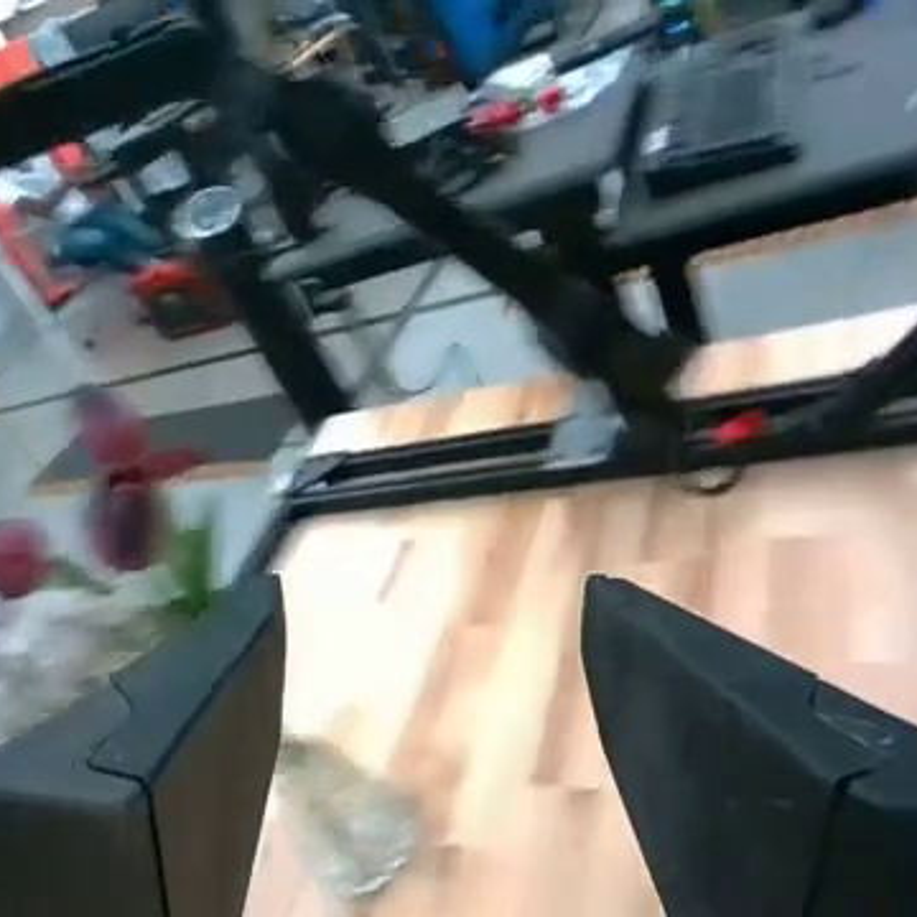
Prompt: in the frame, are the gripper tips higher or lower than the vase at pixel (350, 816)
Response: Higher

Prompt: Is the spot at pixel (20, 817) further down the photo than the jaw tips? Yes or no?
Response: Yes

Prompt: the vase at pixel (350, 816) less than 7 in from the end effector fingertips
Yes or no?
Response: No

